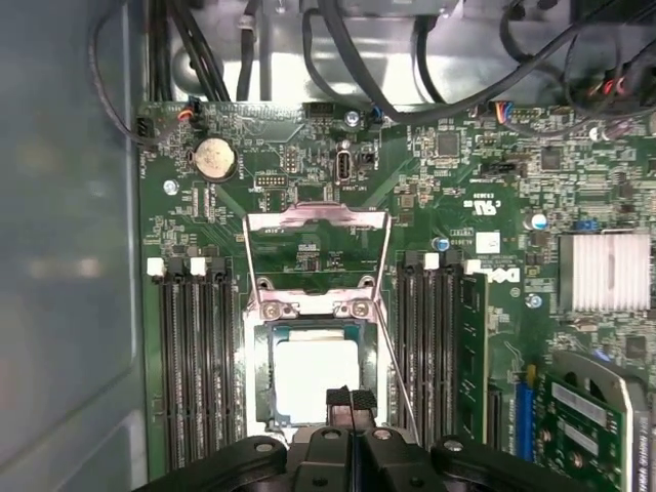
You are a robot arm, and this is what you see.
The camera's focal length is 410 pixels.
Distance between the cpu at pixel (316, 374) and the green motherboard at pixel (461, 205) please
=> 4.8in
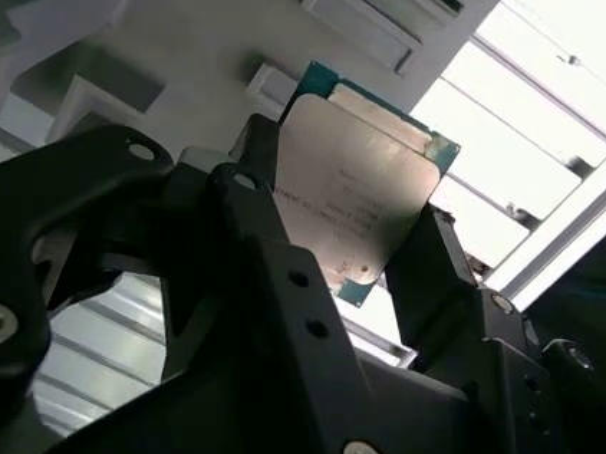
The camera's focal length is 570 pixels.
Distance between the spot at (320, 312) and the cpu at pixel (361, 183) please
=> 2.6in
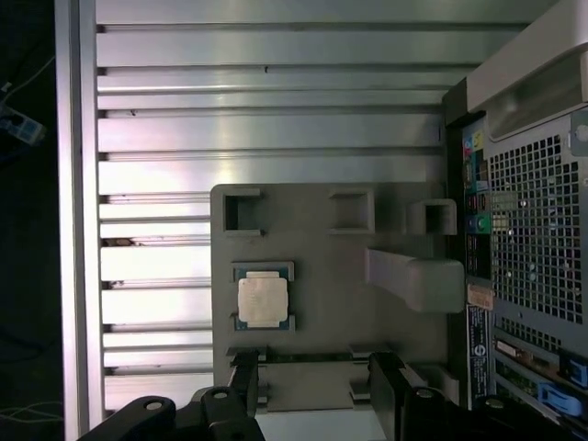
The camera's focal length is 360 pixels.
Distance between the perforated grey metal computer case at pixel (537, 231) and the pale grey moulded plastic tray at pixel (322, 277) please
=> 6.7in
